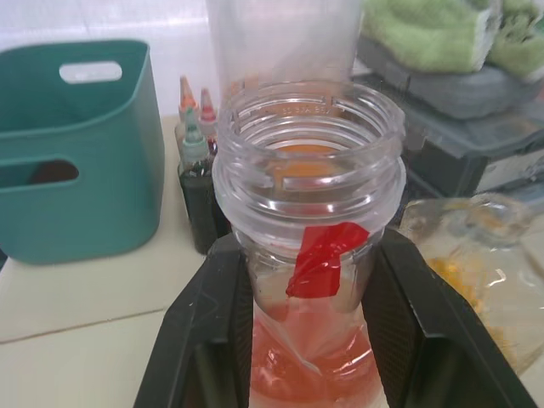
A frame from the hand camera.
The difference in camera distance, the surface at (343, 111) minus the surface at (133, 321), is -0.216 metres.
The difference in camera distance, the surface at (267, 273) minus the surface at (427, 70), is -0.265 metres.
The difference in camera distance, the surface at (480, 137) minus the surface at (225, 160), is 0.257 metres.
